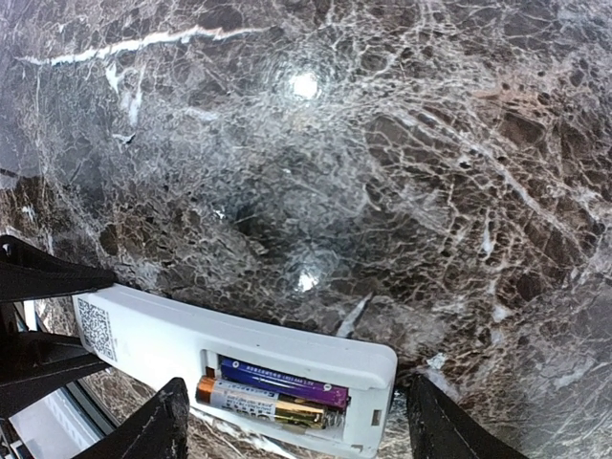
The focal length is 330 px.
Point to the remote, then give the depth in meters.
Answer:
[143, 335], 0.113 meters

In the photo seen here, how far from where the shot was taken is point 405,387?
9.6 centimetres

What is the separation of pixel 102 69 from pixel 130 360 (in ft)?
0.47

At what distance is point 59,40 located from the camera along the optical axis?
156 millimetres

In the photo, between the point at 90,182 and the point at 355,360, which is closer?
the point at 355,360

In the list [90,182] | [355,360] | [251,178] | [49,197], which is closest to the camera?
[355,360]

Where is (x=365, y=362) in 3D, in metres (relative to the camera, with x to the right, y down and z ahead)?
(0.019, 0.036, 0.083)

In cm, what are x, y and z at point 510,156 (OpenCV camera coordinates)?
(5.9, -2.0, 7.6)

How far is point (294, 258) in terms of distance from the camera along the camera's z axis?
106mm

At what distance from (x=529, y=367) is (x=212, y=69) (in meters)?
0.15

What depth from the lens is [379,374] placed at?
0.08m

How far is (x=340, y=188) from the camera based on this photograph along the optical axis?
0.318ft

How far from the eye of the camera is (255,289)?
11.4 centimetres

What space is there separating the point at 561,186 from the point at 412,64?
5.6 cm

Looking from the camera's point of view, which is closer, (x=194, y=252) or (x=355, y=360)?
(x=355, y=360)

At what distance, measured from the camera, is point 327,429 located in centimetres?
8.7

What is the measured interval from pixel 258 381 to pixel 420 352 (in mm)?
51

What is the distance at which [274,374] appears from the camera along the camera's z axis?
0.298 feet
